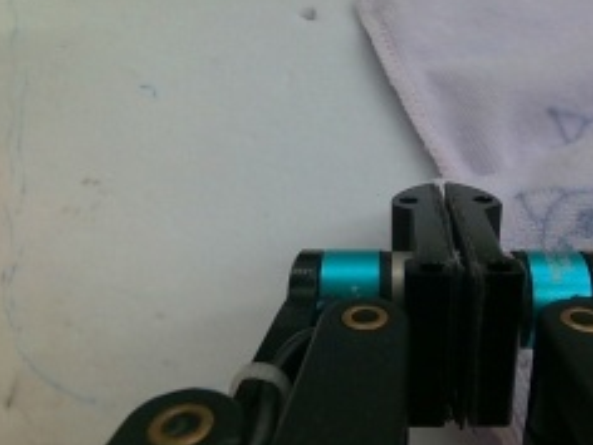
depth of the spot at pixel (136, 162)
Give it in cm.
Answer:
Around 15.5 centimetres.
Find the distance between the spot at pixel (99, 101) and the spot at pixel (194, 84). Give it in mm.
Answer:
Around 27 millimetres.
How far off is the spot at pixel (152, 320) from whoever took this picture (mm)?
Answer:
Around 130 millimetres.
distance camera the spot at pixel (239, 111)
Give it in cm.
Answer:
Around 16.3 centimetres.
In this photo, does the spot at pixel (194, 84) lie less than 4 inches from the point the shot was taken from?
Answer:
No.
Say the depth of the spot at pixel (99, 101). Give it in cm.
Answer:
Around 16.7 centimetres.
